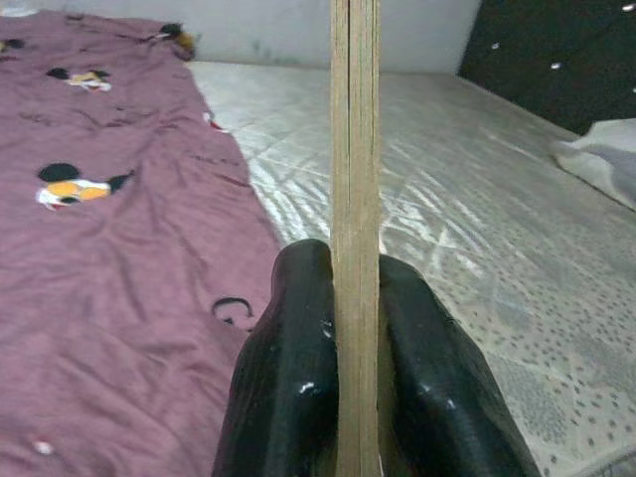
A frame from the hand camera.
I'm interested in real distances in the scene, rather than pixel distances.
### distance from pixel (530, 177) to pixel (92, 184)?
From pixel (530, 177) to pixel (92, 184) it is 34.8 inches.

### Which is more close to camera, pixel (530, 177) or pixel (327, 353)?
Comparing pixel (530, 177) with pixel (327, 353), the nearer to the camera is pixel (327, 353).

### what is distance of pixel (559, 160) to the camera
Seen from the camera, pixel (559, 160) lies at a depth of 39.8 inches.

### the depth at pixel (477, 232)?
The z-distance from the camera to pixel (477, 232) is 26.9 inches.

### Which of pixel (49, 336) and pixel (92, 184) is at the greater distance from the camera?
Out of pixel (49, 336) and pixel (92, 184), the one further from the camera is pixel (92, 184).

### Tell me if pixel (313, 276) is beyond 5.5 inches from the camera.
nope

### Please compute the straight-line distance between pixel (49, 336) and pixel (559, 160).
The 3D distance between pixel (49, 336) and pixel (559, 160) comes to 43.5 inches.

